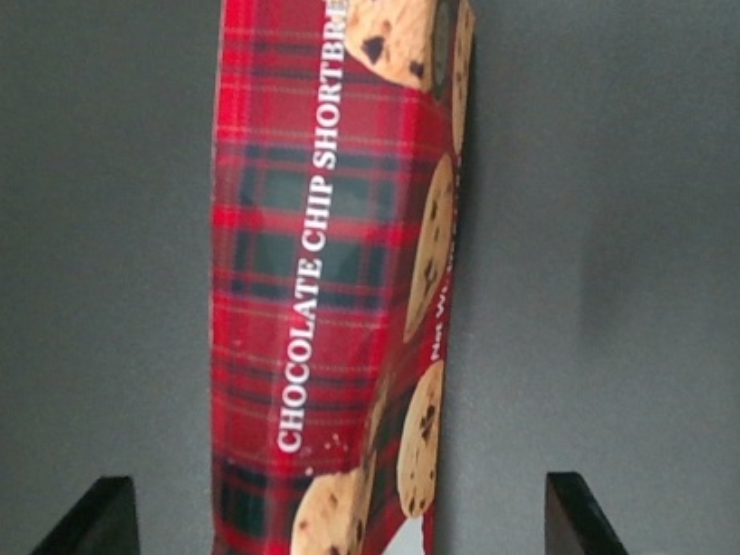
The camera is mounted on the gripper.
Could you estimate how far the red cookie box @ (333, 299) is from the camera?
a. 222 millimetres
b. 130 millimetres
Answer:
b.
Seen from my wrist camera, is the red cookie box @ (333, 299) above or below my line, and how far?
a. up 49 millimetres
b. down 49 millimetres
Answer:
a.
